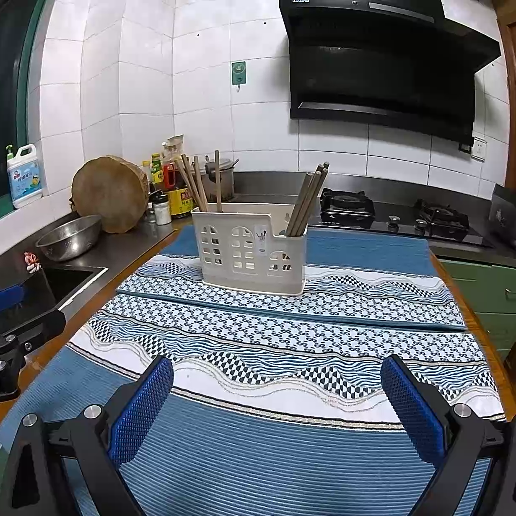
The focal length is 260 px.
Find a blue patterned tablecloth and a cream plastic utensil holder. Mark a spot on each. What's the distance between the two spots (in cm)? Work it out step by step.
Blue patterned tablecloth: at (276, 440), depth ≈ 23.1 cm
Cream plastic utensil holder: at (249, 247), depth ≈ 41.1 cm
Gap in the image plane ≈ 22.3 cm
Depth gap = 41.1 − 23.1 = 18.0 cm
Distance = √(gap in the image plane² + depth gap²) = √(22.3² + 18.0²) = 28.7 cm
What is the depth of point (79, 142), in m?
0.77
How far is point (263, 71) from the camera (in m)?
0.91
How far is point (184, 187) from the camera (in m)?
0.91
